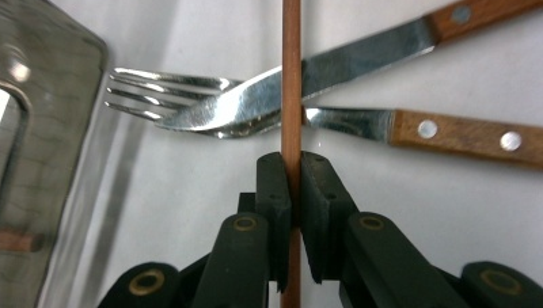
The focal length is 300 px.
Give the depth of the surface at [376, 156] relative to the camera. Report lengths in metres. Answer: The camera is 0.113 m from the surface at [376, 156].
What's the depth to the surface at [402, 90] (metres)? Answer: Its depth is about 0.115 m.
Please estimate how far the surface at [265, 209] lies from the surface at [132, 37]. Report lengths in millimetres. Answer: Roughly 105 mm in a straight line.
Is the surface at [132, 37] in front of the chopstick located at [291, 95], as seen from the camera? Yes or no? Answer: No
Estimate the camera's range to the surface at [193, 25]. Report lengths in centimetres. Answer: Depth: 12.7 cm.
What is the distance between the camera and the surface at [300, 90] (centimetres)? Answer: The depth is 10.6 cm.
